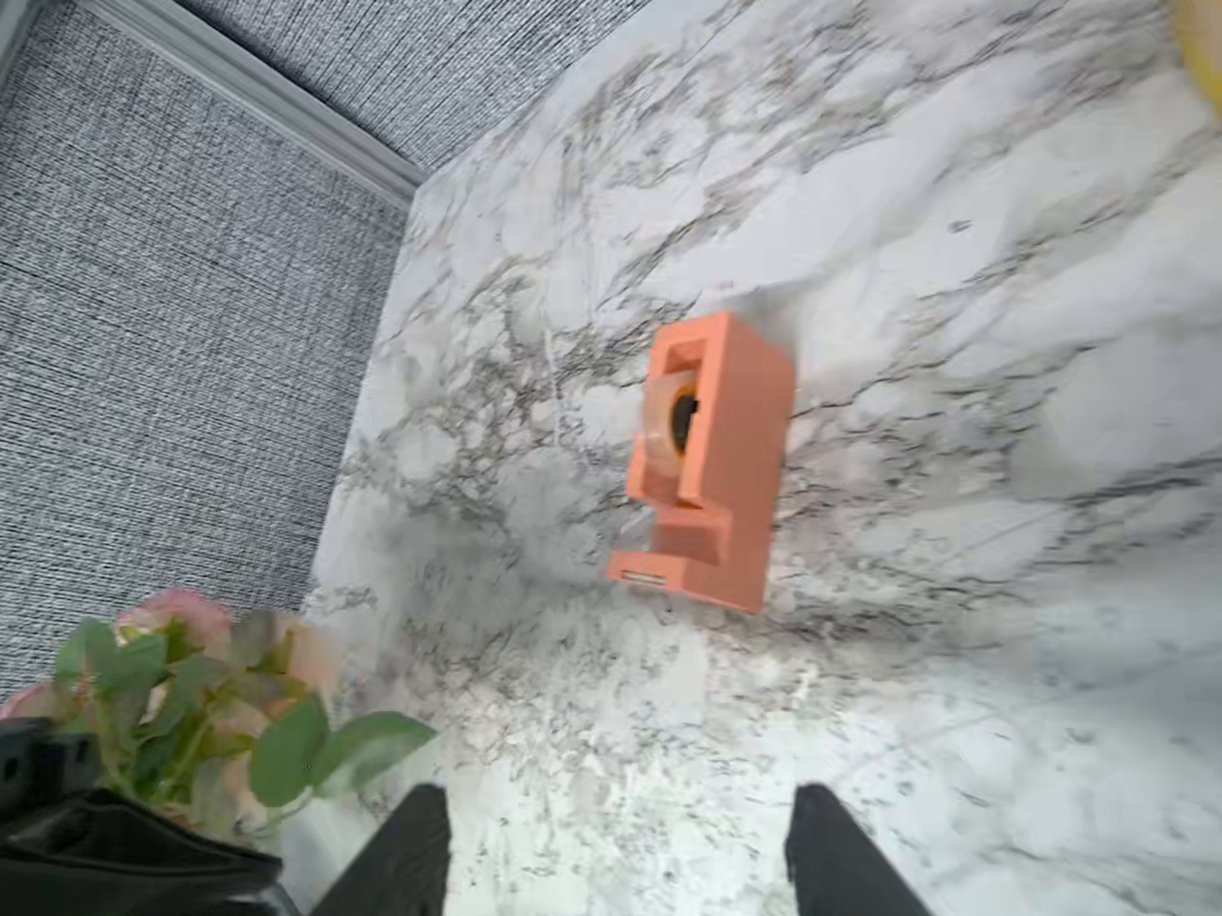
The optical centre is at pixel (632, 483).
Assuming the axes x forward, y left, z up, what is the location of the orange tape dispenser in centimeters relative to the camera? (26.1, -3.6, 0.7)
